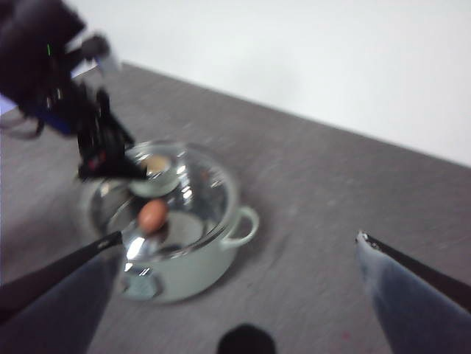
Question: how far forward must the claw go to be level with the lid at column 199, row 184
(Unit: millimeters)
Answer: 408 mm

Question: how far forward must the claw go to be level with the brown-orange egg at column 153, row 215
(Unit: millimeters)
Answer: 365 mm

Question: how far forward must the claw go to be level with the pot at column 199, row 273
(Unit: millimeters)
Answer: 271 mm

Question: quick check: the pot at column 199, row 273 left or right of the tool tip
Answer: left

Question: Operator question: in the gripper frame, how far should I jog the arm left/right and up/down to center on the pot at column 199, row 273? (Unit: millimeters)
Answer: 58 mm to the left and 225 mm down

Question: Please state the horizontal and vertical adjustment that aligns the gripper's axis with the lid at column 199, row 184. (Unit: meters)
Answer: 0.070 m to the left and 0.147 m down

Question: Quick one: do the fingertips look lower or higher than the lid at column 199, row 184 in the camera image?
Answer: lower

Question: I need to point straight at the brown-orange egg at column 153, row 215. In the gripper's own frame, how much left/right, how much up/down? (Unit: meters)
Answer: 0.142 m to the left and 0.184 m down

